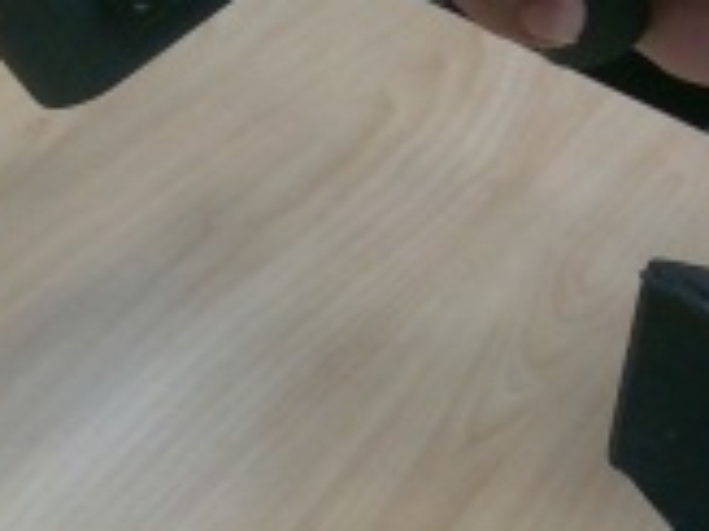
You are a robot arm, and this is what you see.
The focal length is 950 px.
From this vantage point, how far off is the point at x=119, y=176?
38.9 cm
From this vantage point, how far off is the point at x=432, y=63?
49.6 cm
From this vantage point, how far off is the point at x=598, y=250?
42.0 cm
From this vantage point, how far off is the point at x=480, y=498?
32.1 cm
